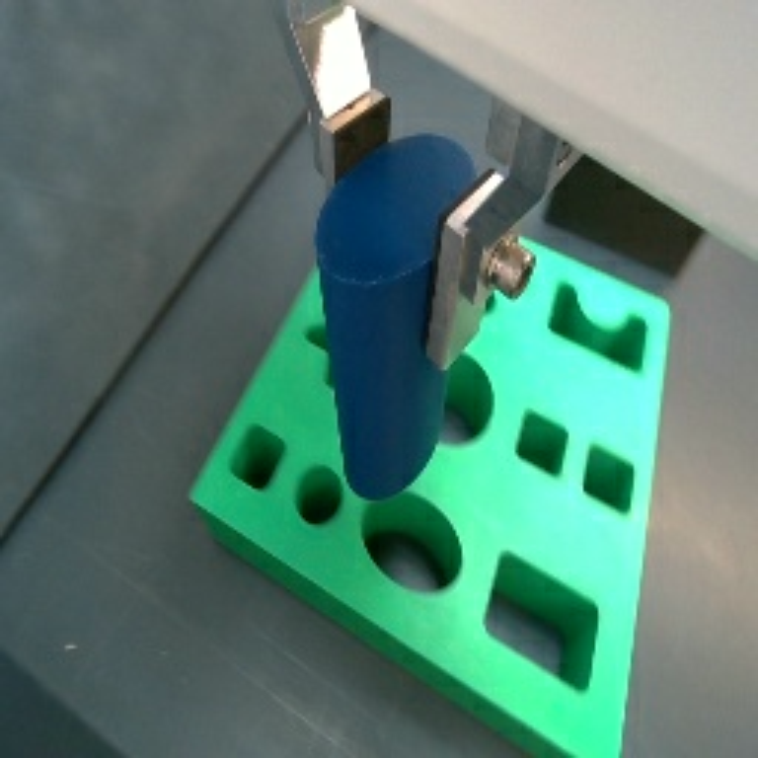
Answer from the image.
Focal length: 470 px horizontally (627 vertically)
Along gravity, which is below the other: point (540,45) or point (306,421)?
Point (306,421)
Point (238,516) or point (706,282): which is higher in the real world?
Point (238,516)
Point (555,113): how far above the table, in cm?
About 24.7 cm
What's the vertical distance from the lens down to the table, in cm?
About 28.8 cm
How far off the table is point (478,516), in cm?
About 4.9 cm
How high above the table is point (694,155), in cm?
About 25.1 cm
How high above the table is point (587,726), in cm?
About 4.9 cm
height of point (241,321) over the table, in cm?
About 0.0 cm
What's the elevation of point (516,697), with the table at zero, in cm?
About 4.9 cm
